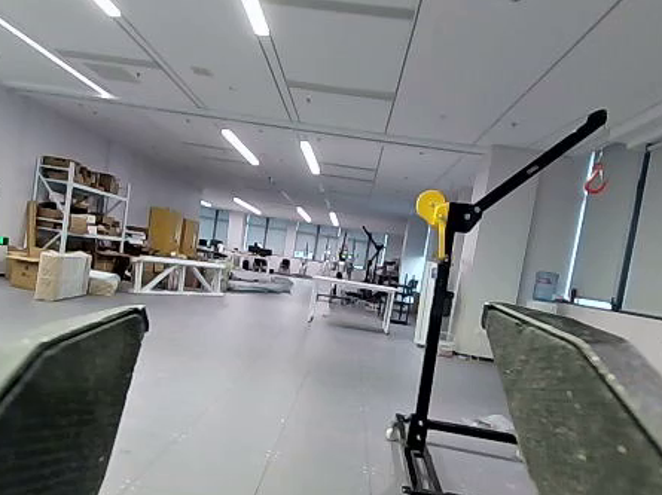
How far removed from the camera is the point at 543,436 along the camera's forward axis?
0.08 metres

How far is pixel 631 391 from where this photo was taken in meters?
0.06

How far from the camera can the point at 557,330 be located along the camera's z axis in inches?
3.01

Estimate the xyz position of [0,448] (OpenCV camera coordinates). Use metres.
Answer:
(-0.042, 0.025, 0.053)

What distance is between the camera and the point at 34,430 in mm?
59

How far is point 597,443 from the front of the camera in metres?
0.06

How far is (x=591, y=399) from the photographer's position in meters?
0.07

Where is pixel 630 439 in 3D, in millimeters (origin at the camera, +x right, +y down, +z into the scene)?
(39, 25, 59)

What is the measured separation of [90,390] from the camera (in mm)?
73

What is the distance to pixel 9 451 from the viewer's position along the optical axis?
0.05 meters

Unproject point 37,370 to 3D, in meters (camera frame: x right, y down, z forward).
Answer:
(-0.042, 0.017, 0.061)

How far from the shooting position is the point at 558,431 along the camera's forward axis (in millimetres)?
73
